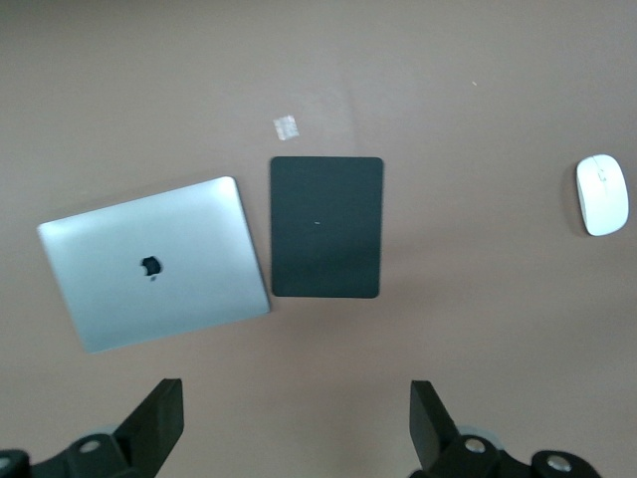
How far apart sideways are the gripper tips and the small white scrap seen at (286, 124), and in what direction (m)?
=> Should be 0.040m left.
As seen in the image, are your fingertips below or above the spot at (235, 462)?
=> The fingertips appear above the spot at (235, 462) in the image.
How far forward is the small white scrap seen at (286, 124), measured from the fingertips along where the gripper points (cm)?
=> The small white scrap seen at (286, 124) is 38.8cm ahead.
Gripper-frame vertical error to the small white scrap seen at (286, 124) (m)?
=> The up/down offset of the small white scrap seen at (286, 124) from the tool axis, in gripper coordinates, is 0.193m up.
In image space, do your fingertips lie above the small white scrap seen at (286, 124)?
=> No.
